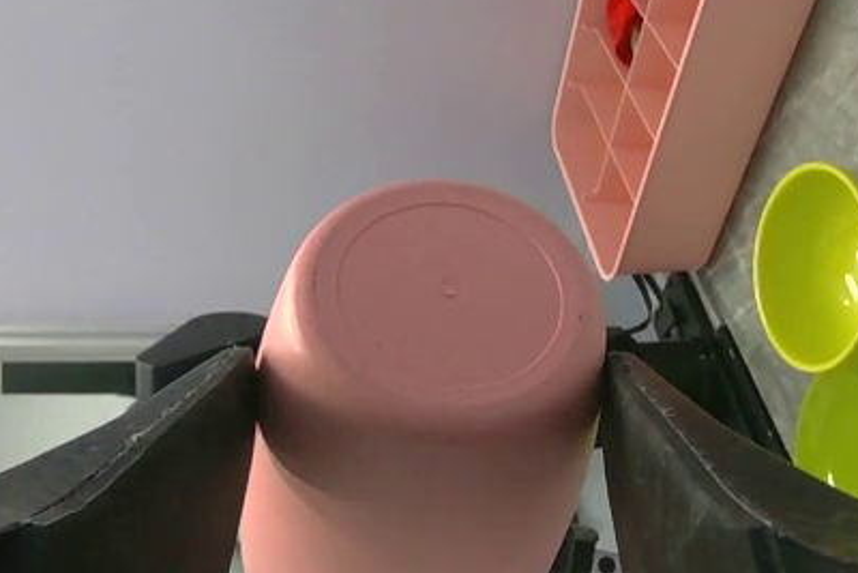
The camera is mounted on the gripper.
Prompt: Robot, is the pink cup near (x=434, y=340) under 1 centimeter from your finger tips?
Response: No

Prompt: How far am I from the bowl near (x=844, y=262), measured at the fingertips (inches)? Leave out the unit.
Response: 15.6

